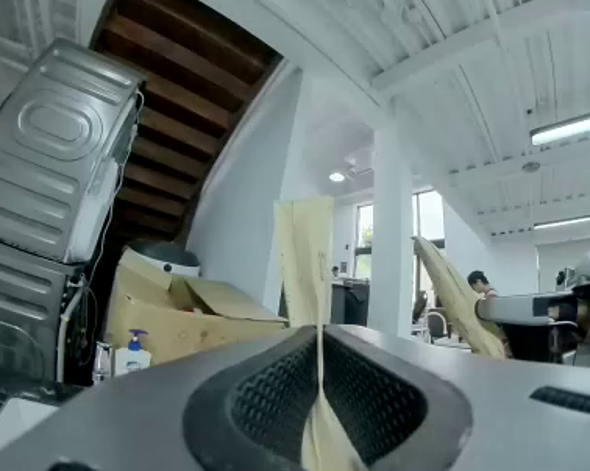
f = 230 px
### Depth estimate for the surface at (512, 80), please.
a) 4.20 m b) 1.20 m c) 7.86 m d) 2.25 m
b) 1.20 m

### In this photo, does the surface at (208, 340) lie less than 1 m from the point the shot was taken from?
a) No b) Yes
b) Yes

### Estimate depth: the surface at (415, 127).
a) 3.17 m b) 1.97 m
b) 1.97 m

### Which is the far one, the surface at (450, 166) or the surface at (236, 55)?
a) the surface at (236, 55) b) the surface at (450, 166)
b) the surface at (450, 166)

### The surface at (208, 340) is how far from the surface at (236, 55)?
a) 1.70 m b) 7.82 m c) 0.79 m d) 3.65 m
a) 1.70 m

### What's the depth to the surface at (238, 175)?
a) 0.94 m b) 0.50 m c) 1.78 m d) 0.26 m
c) 1.78 m

